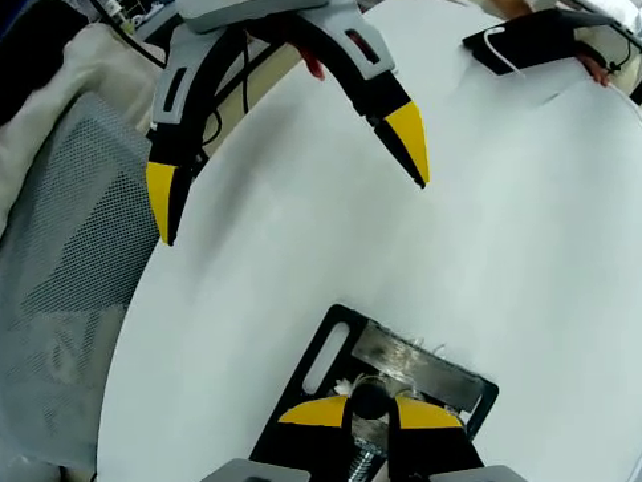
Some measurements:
So is the point at (507, 429) further from the camera than 100 millimeters, would you say?
Yes
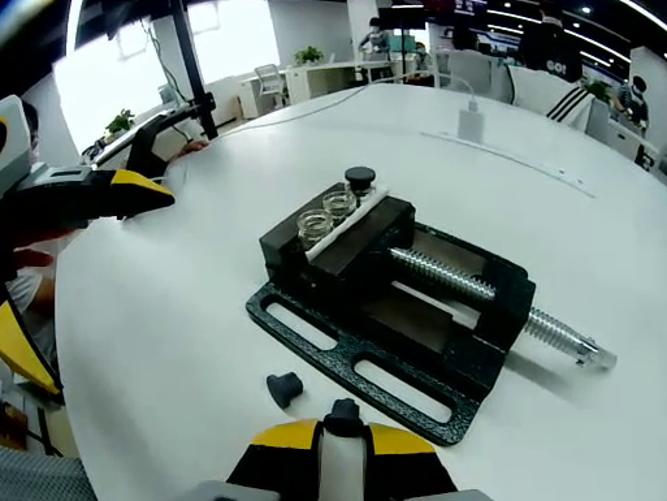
So is the point at (225, 229) further from the camera than 400 millimeters, would you say?
No
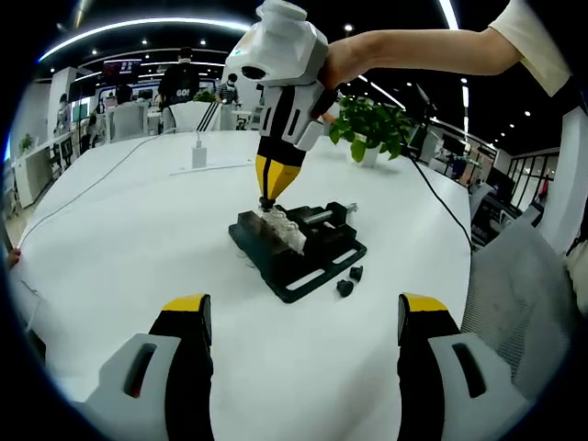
So is the point at (288, 332) further from the camera than 80 millimeters, would you say?
Yes
